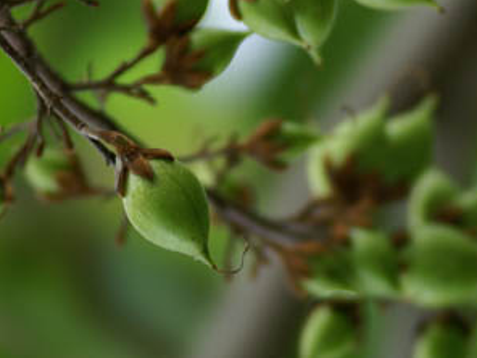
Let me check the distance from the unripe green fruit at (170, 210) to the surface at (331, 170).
18 centimetres
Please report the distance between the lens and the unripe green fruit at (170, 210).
38 centimetres
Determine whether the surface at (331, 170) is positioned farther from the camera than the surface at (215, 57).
Yes
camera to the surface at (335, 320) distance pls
53 centimetres
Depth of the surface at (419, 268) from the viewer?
50 centimetres
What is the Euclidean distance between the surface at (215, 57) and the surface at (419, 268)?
11 centimetres
